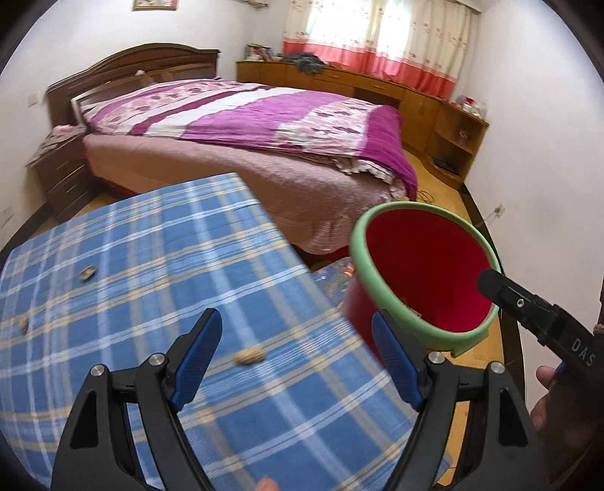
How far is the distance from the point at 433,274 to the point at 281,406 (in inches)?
15.12

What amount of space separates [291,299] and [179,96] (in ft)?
6.450

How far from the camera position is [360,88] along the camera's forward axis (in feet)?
7.493

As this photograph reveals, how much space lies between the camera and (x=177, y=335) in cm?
19.3

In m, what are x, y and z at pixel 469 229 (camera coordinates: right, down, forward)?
(0.289, -0.035, 0.317)

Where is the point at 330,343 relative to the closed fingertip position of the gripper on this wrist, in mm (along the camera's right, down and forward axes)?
(30, 57, 82)

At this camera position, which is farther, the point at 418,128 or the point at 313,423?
the point at 418,128

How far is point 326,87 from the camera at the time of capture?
2.399m

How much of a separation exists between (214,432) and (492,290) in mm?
232

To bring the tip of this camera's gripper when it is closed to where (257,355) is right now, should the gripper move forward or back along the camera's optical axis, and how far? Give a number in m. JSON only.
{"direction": "forward", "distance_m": 0.058}

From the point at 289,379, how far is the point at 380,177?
1.963 feet

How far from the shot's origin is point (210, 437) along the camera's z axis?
0.437 ft

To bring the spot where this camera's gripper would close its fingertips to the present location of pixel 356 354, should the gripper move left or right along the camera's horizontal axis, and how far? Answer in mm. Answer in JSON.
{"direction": "right", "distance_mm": 56}

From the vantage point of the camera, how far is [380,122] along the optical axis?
3.288 ft

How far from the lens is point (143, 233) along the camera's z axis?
281 mm

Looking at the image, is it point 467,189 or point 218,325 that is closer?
point 218,325

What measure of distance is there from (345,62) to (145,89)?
250.5 centimetres

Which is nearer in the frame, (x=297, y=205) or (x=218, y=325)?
(x=218, y=325)

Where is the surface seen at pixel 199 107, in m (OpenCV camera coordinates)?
(-0.614, -0.876, 1.136)

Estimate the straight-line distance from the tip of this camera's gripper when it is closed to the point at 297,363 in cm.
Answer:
9.4

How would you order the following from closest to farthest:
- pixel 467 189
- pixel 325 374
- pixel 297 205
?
pixel 325 374
pixel 297 205
pixel 467 189

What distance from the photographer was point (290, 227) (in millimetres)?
786

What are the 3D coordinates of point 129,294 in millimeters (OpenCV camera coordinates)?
(-196, 51, 212)

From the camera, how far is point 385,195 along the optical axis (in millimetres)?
637

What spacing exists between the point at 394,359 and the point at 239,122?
3.011 feet

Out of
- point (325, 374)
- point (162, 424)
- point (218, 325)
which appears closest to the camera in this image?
point (162, 424)

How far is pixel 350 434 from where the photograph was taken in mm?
148
